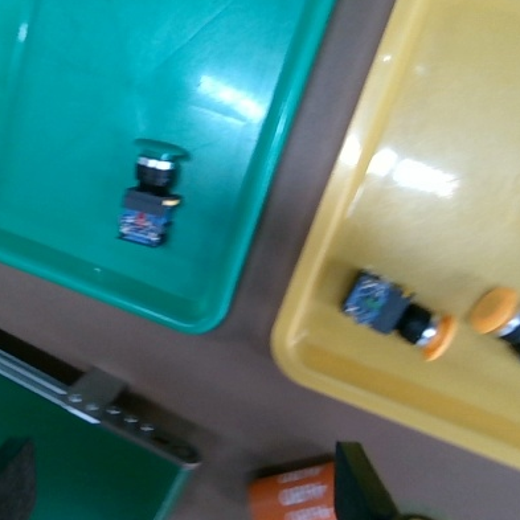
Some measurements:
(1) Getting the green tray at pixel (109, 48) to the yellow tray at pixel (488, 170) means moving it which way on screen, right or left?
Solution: right
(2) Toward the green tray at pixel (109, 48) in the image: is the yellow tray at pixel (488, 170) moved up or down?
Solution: up
